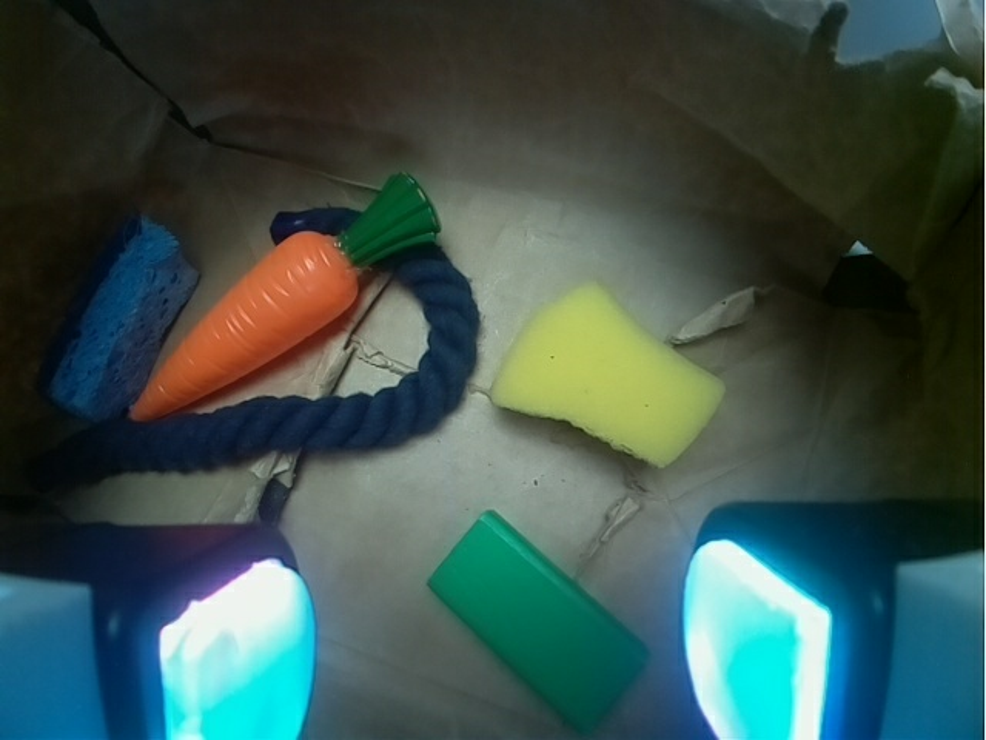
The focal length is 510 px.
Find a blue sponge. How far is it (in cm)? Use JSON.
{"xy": [120, 315], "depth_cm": 16.3}
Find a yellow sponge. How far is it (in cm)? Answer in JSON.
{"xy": [607, 375], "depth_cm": 13.4}
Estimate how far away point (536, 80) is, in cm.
15.1
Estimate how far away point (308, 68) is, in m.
0.164
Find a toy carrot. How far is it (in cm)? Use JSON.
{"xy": [261, 322], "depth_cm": 15.9}
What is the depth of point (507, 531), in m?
0.152
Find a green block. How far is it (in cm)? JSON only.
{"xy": [535, 620], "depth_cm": 14.4}
